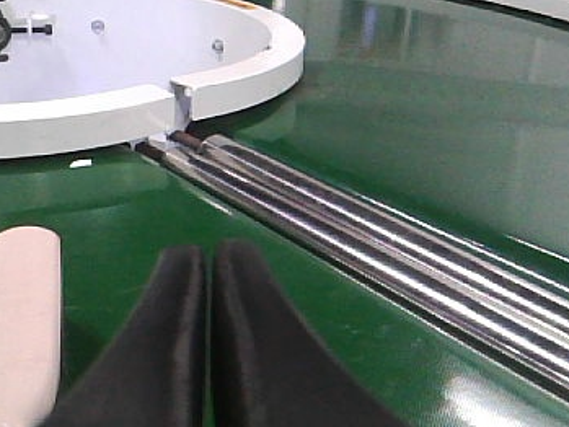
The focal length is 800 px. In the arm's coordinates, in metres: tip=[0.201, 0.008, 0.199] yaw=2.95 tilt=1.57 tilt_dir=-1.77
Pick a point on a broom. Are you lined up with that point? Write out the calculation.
Broom: at (10, 339)
Where the gripper would land if it went straight down: below the image
Offset right in the image ≈ -0.068 m
Offset up in the image ≈ 0.170 m
Image right, in the arm's axes = (cos(yaw), sin(yaw)) = (cos(2.95), sin(2.95)) = (-0.982, 0.190)
Image up, in the arm's axes = (-sin(yaw), cos(yaw)) = (-0.190, -0.982)
Move = offset right · image right + offset up · image up = -0.068 · (-0.982, 0.190) + 0.170 · (-0.190, -0.982) = (0.034, -0.180) m
Target = tip + move = (0.201, 0.008) + (0.034, -0.180) = (0.235, -0.172) m
Distance to move = √(0.034² + (-0.180)²) = 0.183 m
Lined up (within 0.02 m)? 0.183 ≥ 0.02, so no
